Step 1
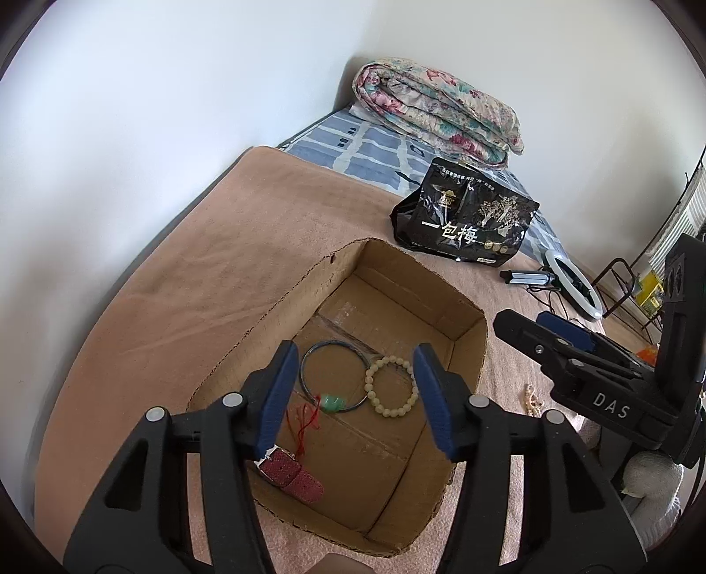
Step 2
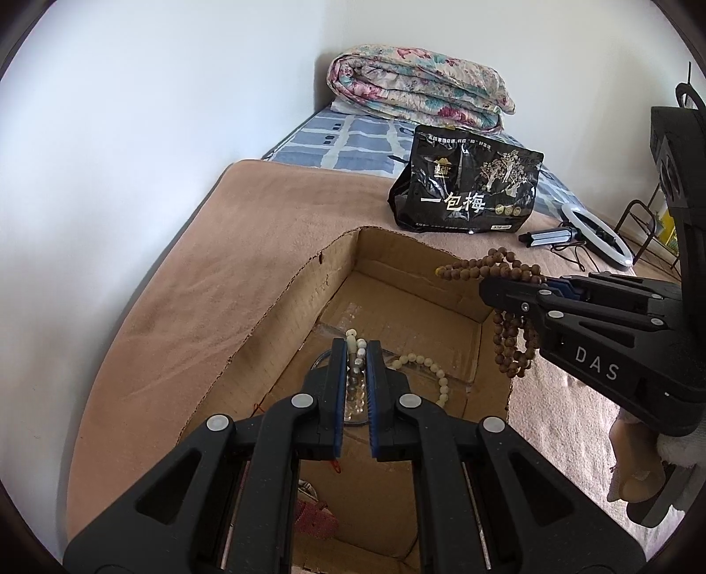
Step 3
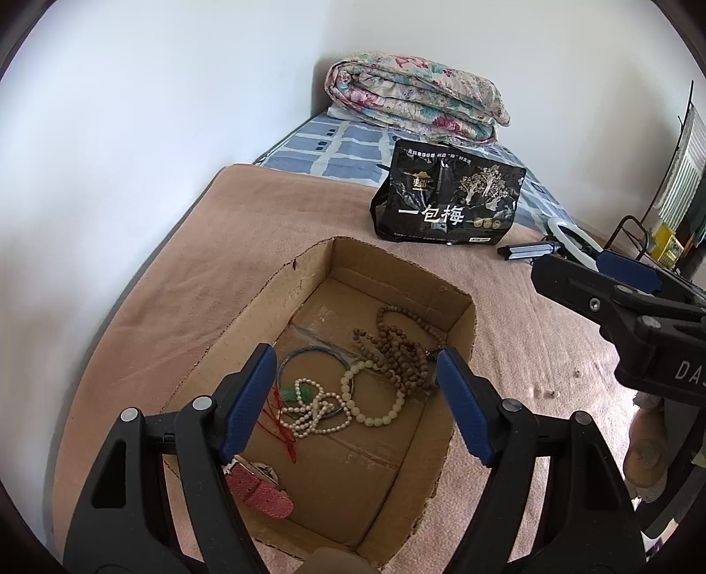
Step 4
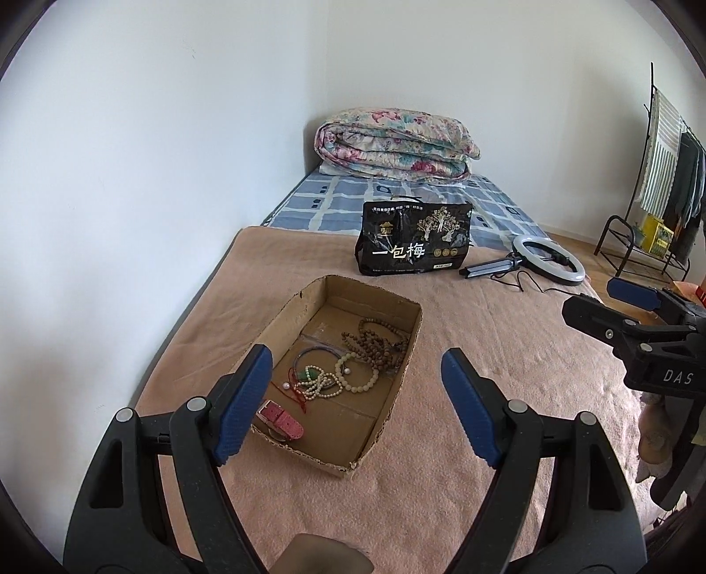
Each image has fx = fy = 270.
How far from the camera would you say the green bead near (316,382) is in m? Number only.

0.330

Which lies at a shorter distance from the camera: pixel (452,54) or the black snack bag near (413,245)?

black snack bag near (413,245)

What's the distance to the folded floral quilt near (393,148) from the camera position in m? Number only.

1.088

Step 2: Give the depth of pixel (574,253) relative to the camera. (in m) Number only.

0.411

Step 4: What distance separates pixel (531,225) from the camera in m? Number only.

0.918

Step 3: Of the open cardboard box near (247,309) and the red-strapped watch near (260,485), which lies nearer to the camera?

red-strapped watch

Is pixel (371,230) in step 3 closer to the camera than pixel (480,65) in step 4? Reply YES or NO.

YES

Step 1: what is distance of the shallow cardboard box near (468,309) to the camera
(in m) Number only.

0.281

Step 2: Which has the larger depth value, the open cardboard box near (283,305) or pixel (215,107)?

pixel (215,107)

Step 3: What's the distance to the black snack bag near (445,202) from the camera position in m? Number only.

0.370

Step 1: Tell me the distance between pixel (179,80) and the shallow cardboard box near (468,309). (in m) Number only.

0.415

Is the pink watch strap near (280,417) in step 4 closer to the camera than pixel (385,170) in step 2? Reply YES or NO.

YES

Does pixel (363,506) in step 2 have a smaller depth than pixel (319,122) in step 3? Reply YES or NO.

YES

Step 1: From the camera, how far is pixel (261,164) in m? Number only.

0.428

